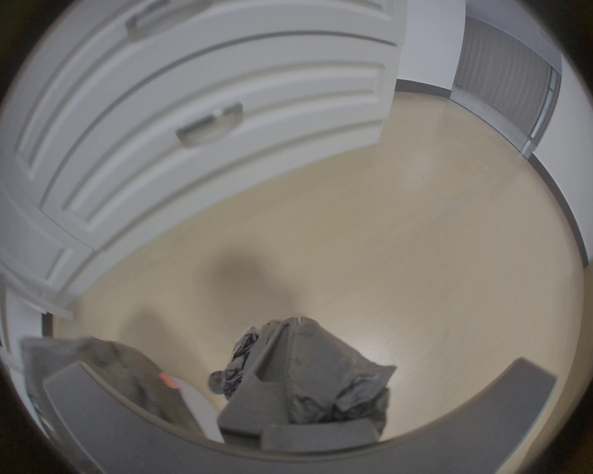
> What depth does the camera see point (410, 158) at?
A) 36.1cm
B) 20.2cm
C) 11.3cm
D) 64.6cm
A
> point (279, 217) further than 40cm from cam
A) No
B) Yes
A
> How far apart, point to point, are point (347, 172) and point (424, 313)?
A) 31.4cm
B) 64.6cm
A
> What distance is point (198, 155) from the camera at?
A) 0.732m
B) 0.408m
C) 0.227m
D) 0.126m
C
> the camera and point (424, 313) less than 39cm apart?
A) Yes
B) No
A
